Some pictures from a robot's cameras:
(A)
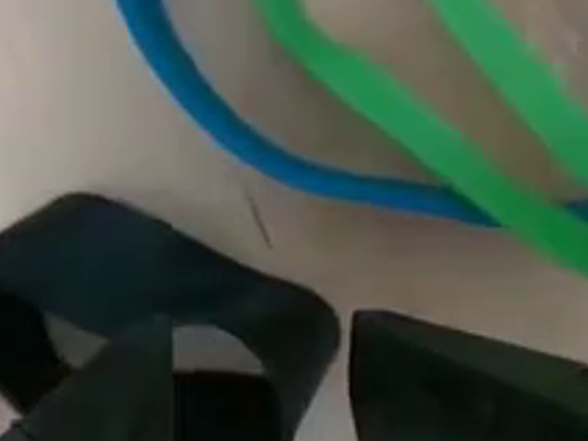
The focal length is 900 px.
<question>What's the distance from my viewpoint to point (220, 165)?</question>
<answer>Around 130 millimeters</answer>
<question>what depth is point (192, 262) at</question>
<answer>Around 126 millimeters</answer>
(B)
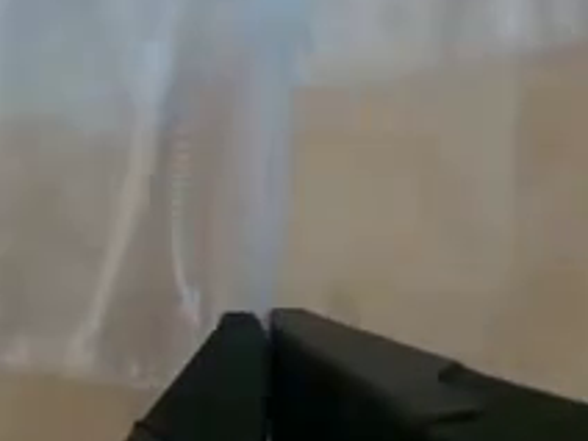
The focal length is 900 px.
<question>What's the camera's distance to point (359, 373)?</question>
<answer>Around 84 millimeters</answer>
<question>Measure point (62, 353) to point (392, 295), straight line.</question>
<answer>Around 57 millimeters</answer>
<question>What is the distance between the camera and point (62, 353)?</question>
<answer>Around 148 millimeters</answer>
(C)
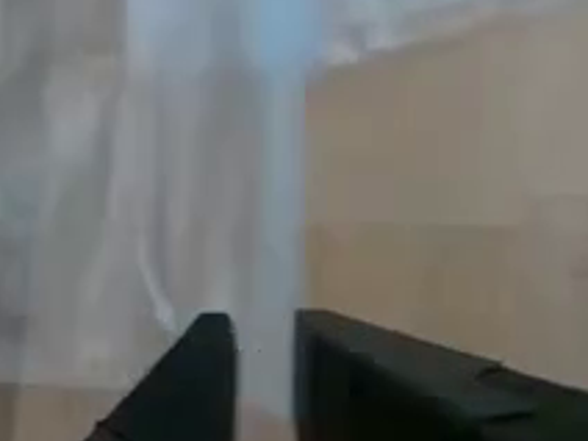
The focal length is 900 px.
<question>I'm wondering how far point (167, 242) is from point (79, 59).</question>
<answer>Around 35 millimeters</answer>
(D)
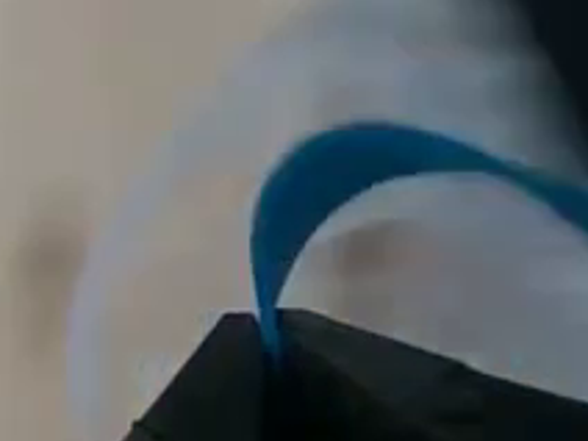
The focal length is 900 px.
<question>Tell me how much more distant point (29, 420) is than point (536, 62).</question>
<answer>Around 40 millimeters</answer>
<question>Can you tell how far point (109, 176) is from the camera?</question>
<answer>Around 164 millimeters</answer>
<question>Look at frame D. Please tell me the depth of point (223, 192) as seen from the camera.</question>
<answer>Around 160 millimeters</answer>
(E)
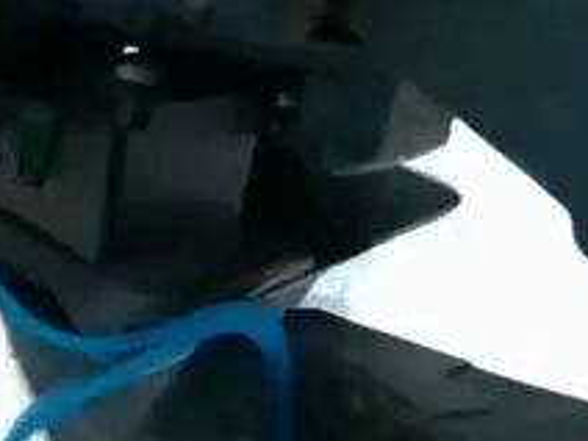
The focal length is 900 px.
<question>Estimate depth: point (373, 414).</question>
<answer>Around 77 millimeters</answer>
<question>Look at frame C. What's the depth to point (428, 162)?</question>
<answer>Around 146 millimeters</answer>
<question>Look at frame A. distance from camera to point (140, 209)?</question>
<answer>Around 133 millimeters</answer>
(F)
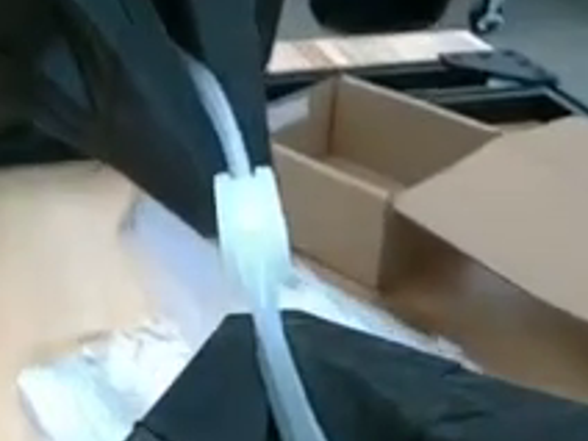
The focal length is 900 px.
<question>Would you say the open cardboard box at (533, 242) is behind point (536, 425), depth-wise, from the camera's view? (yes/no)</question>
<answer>Yes</answer>
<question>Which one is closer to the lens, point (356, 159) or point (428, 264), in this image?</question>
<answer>Point (428, 264)</answer>
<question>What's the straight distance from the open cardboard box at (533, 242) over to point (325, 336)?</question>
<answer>Around 315 millimeters</answer>
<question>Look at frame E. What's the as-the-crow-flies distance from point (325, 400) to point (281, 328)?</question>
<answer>Around 17 millimeters</answer>
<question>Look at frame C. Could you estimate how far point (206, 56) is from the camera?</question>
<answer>Around 147 millimeters</answer>
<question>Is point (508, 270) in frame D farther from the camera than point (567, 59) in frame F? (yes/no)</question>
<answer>No</answer>
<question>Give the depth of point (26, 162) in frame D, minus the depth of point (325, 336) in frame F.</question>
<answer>71 millimeters</answer>
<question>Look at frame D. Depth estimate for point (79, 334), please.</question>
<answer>Around 160 millimeters</answer>
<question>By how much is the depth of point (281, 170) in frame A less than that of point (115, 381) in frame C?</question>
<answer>24 millimeters</answer>
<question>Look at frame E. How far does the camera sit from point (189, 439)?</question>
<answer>Around 71 millimeters</answer>
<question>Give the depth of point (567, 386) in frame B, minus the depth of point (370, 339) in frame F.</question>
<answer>66 millimeters</answer>
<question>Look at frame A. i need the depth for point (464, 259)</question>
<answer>Around 127 millimeters</answer>
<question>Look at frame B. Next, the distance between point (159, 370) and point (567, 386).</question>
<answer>Around 70 millimeters</answer>
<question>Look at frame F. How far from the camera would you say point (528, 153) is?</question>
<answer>Around 468 millimeters</answer>
